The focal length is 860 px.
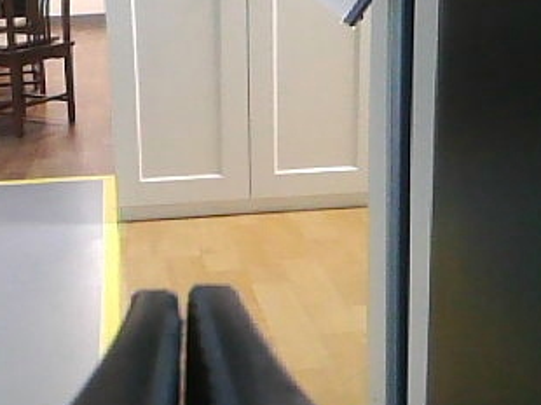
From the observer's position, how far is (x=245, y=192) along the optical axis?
293.2 cm

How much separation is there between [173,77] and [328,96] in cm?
52.3

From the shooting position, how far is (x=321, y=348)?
208.1 cm

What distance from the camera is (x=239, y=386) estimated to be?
0.091 meters

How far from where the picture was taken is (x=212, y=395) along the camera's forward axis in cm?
9.4

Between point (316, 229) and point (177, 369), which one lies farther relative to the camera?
point (316, 229)

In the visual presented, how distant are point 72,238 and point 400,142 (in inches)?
79.35

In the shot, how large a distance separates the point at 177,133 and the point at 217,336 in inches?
108.86

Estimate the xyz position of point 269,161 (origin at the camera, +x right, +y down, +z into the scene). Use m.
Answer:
(-0.003, -0.137, 2.914)

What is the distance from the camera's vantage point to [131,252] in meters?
2.652

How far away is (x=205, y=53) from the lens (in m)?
2.757

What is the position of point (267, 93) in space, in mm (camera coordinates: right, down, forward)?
(-8, -359, 2840)

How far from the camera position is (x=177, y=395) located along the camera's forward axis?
103 mm

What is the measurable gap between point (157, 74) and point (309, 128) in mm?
544

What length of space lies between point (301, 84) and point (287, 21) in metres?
0.216

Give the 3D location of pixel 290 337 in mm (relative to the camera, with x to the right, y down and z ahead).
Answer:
(46, 328, 2131)

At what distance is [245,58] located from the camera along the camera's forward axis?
2786mm

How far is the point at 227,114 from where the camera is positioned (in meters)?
2.844

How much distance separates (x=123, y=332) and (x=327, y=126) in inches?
111.50
